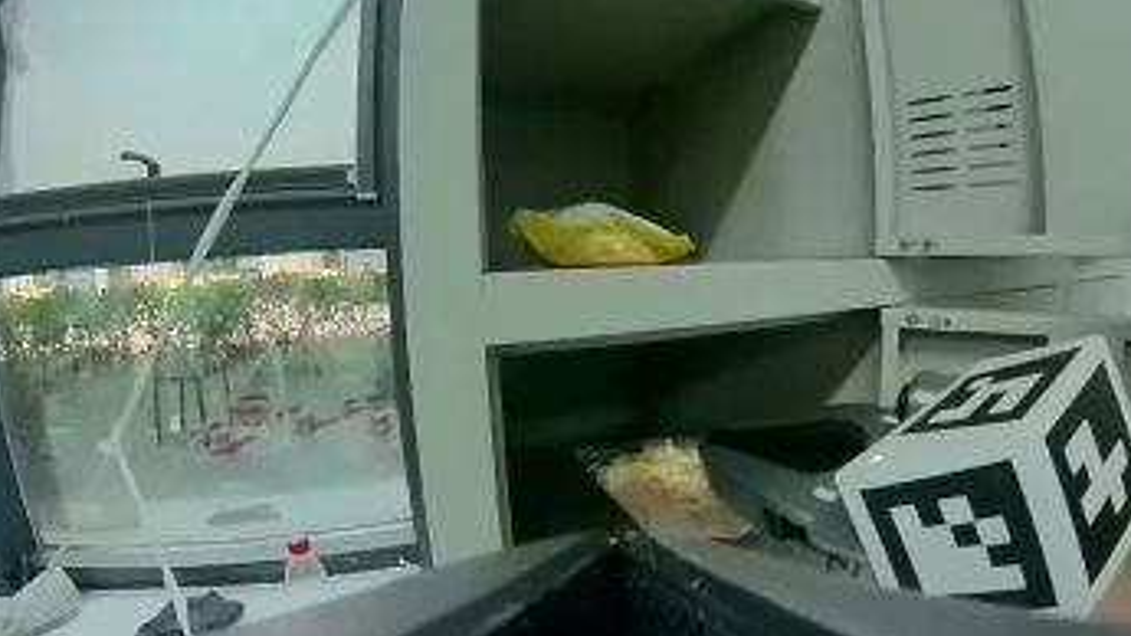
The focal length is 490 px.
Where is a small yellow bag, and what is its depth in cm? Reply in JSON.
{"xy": [588, 234], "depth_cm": 36.4}
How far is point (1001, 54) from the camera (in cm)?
22.4
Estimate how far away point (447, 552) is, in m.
0.190
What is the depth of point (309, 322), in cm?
83.5
